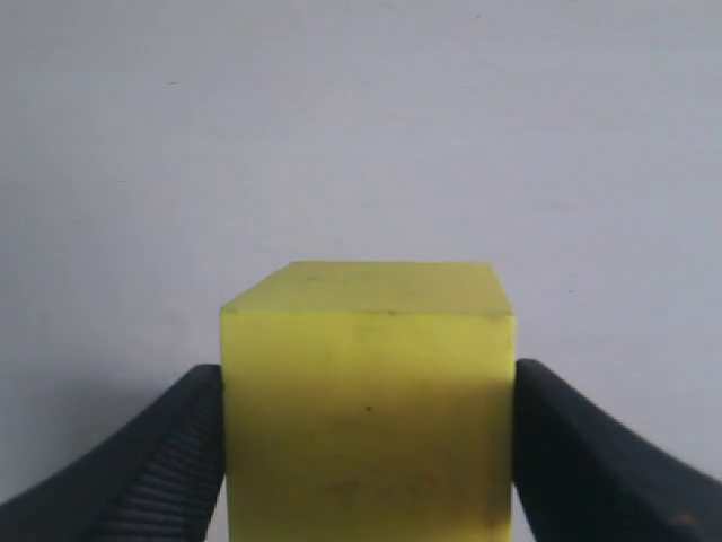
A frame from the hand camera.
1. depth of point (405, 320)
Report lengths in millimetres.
about 100 millimetres
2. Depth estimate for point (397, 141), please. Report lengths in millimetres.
about 329 millimetres
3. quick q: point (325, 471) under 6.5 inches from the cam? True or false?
true
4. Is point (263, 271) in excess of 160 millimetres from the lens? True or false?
true
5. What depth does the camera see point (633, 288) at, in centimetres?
about 30.0 centimetres
